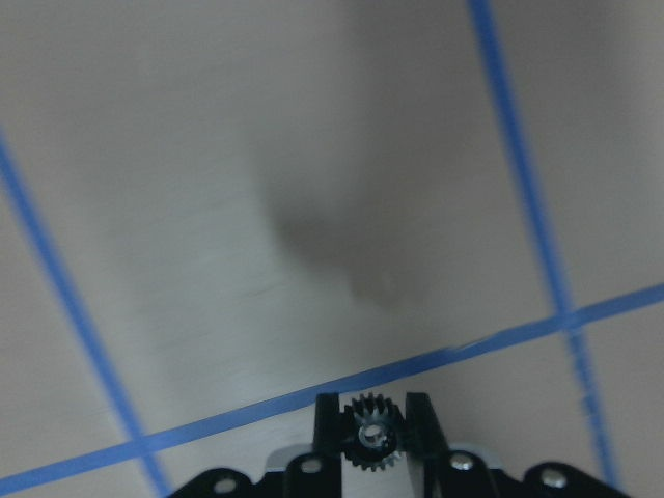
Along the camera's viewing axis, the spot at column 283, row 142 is 23.6 cm out.
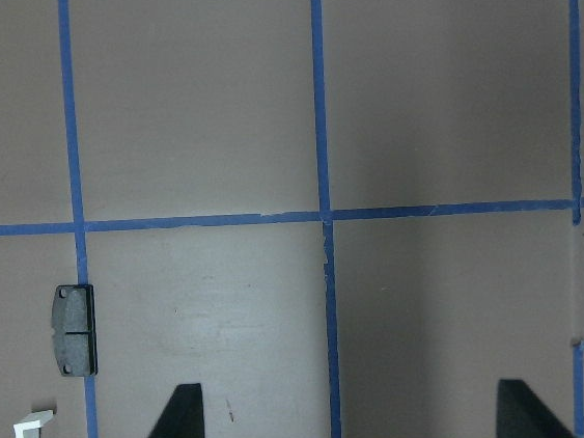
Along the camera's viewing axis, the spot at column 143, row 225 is 47.6 cm out.
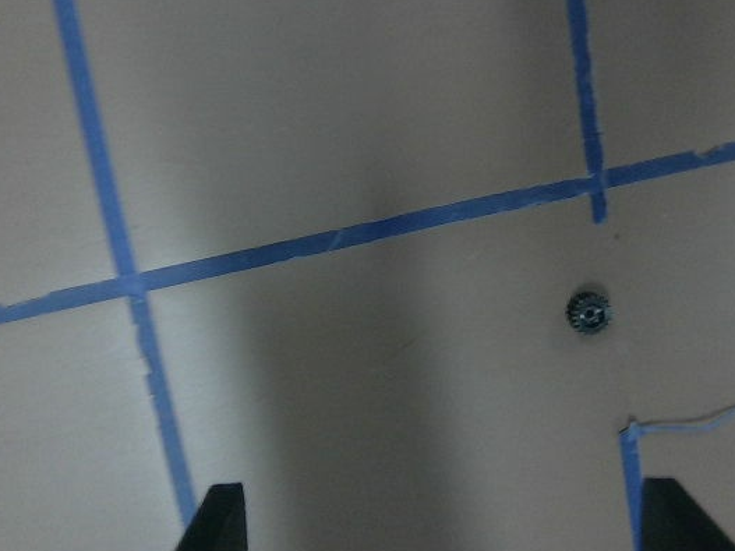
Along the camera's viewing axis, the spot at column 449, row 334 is 36.0 cm out.
